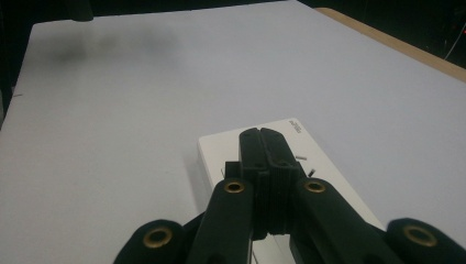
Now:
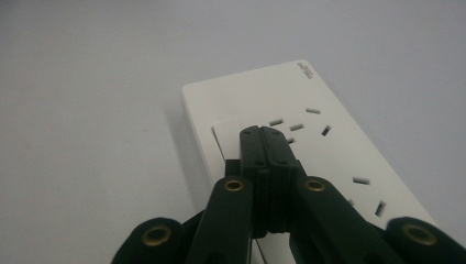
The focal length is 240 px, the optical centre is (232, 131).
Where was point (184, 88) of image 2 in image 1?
[200, 139]
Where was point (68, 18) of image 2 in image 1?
[111, 84]
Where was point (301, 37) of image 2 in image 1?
[295, 100]
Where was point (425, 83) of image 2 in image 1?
[400, 137]
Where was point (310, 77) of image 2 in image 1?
[299, 131]
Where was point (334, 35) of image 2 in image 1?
[322, 98]
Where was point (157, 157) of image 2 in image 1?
[176, 194]
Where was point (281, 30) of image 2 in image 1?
[279, 94]
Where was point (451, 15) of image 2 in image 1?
[420, 83]
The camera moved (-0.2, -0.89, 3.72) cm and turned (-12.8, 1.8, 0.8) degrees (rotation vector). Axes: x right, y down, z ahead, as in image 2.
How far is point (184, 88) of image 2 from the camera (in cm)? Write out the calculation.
Match in image 1: (200, 139)
Lens distortion: small
Without the rotation = (200, 139) rotated by (12.8, -1.8, -0.8) degrees = (191, 85)
Shift in x = 191 − 184 = 7 px, too small to triangulate
Estimated depth ≈ 14.1 cm
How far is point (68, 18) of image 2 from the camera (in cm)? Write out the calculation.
Match in image 1: (111, 84)
Lens distortion: small
Without the rotation = (111, 84) rotated by (12.8, -1.8, -0.8) degrees = (91, 25)
Shift in x = 91 − 68 = 23 px
Pixels from centre = 91 − 232 = -141 px
Depth = (focal length × move right − pixels from centre × move ahead) / shift = (240 × (-0.2) − (-141) × 3.72) / 23 = (-48 − (-524.52)) / 23 = 476.52 / 23 = 20.7 cm
